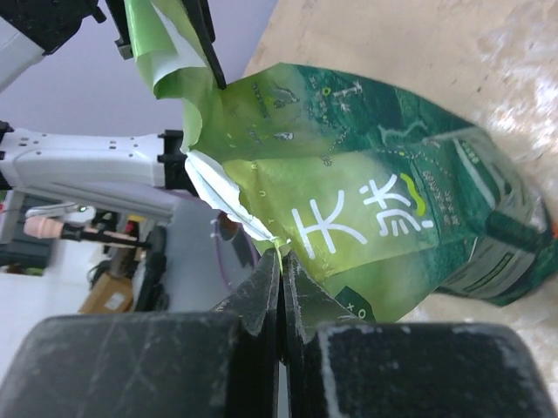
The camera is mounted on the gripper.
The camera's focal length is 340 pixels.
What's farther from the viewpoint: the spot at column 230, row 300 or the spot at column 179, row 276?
The spot at column 179, row 276.

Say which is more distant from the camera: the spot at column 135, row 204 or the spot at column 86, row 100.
The spot at column 135, row 204.

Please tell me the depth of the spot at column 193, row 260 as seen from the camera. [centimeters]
Roughly 69.3cm.

